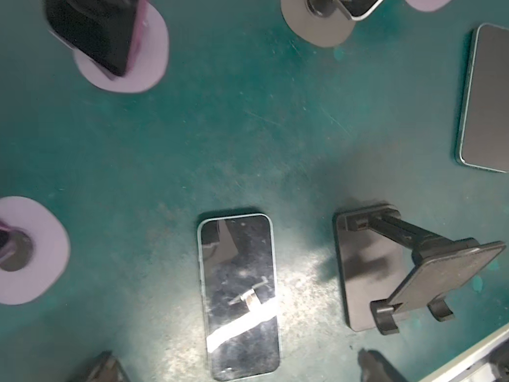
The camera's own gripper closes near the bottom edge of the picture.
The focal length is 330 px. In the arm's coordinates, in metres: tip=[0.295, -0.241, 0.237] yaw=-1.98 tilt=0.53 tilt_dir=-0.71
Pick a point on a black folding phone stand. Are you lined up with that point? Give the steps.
Black folding phone stand: pixel (372, 232)
Where the gripper would land: (198, 254)
Offset right in the picture ≈ 0.176 m
Offset up in the picture ≈ 0.016 m
Picture right, in the arm's axes = (cos(yaw), sin(yaw)) = (cos(-1.98), sin(-1.98)) = (-0.398, -0.917)
Picture up, in the arm's axes = (-sin(yaw), cos(yaw)) = (0.917, -0.398)
Move = offset right · picture right + offset up · picture up = 0.176 · (-0.398, -0.917) + 0.016 · (0.917, -0.398) = (-0.055, -0.168) m
Target = tip + move = (0.295, -0.241) + (-0.055, -0.168) = (0.240, -0.409) m
Length of the move = √((-0.055)² + (-0.168)²) = 0.177 m
Lined up (within 0.02 m)? 0.177 ≥ 0.02, so no
